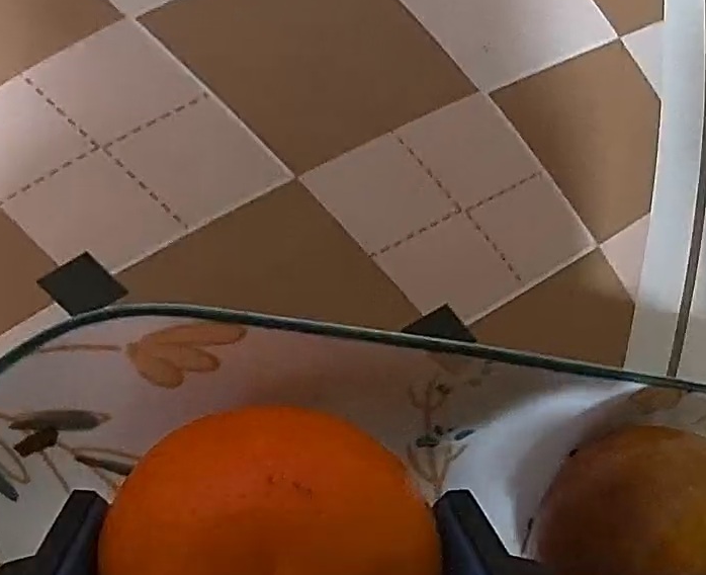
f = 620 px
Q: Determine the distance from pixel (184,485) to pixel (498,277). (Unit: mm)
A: The distance is about 93 millimeters.
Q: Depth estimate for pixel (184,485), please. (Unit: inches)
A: 3.5 inches, roughly.
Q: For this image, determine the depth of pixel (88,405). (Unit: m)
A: That's 0.111 meters.
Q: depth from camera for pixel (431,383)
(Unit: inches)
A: 4.9 inches or so.
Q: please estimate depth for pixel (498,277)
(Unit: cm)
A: The depth is 15.1 centimeters.
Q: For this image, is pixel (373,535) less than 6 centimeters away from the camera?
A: No
